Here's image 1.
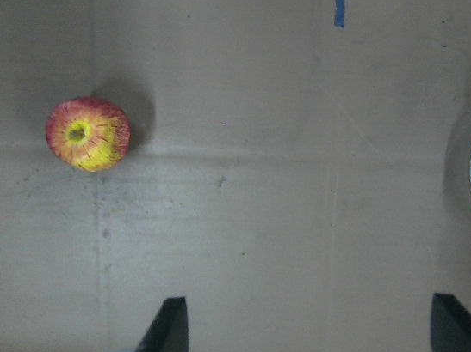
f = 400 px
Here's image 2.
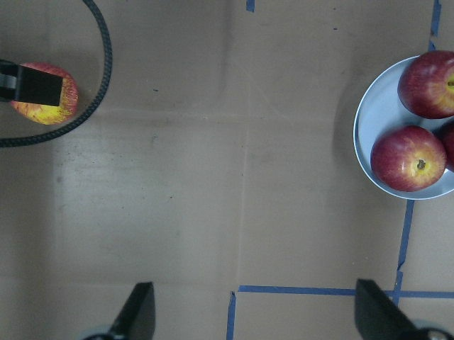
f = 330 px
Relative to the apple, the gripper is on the left.
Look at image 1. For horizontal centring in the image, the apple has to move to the right.
